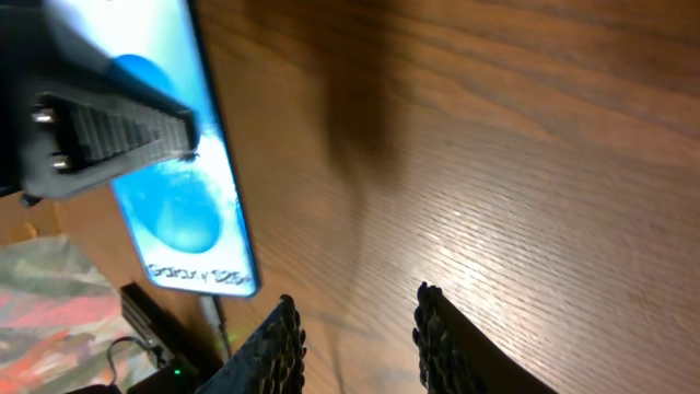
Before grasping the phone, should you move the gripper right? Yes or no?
no

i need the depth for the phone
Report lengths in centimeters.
about 17.7 centimeters

